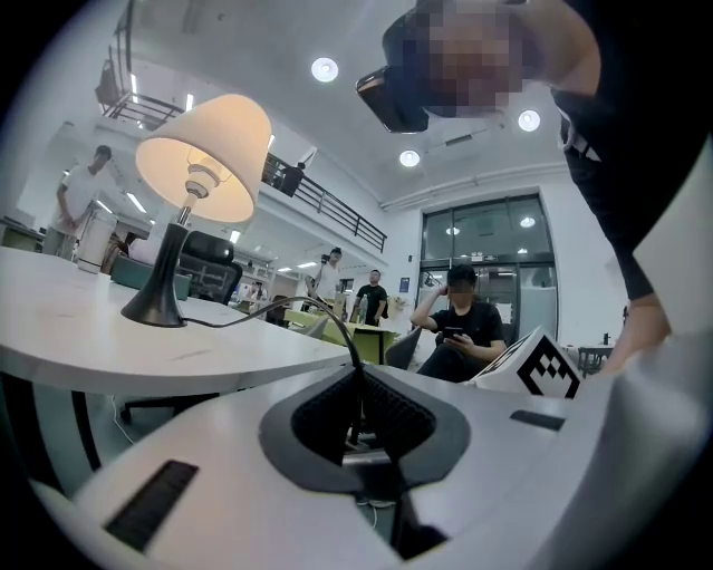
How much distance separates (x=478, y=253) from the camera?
3742 millimetres

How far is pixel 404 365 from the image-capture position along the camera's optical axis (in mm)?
901

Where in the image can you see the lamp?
[201, 166]

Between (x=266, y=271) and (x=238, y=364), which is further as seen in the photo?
(x=266, y=271)

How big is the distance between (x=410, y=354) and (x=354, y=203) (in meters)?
4.66

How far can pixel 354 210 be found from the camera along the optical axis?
4569 mm

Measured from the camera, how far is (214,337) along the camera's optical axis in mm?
180

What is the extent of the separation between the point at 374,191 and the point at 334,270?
4.06 meters

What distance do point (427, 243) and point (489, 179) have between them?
252.7cm

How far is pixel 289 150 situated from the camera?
3844mm

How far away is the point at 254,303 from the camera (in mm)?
2953

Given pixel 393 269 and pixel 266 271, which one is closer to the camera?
pixel 266 271

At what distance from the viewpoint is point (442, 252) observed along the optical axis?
4.46 meters

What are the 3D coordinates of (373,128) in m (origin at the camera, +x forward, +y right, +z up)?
(3.372, 0.421, 3.968)

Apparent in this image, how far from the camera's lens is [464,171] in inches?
148.99

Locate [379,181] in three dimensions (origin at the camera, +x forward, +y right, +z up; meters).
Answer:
(5.024, 0.767, 3.419)

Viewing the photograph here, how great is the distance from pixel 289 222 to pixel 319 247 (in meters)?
1.20

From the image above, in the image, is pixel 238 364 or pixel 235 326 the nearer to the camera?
pixel 238 364
